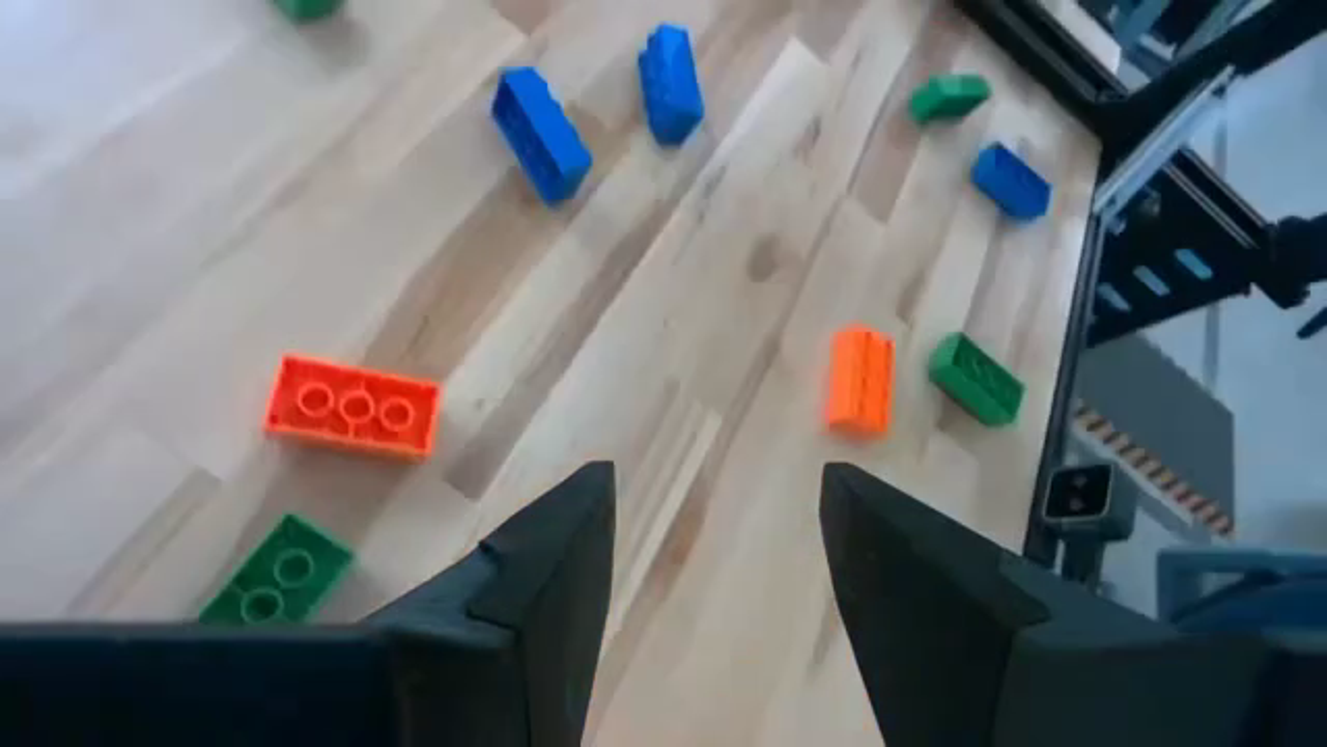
Input: is the green block @ column 975, row 380 narrow enough for a gripper opening of 8.5 centimeters? Write 1 for yes and 0 for no.
Output: 1
Input: Is the red-orange block @ column 343, row 405 narrow enough to fit between fingers that open to 6 centimeters? Write 1 for yes and 0 for no.
Output: 1
Input: Identify the direction, left or right, in which the green block @ column 975, row 380 must move to be horizontally centred in the picture.
Output: left
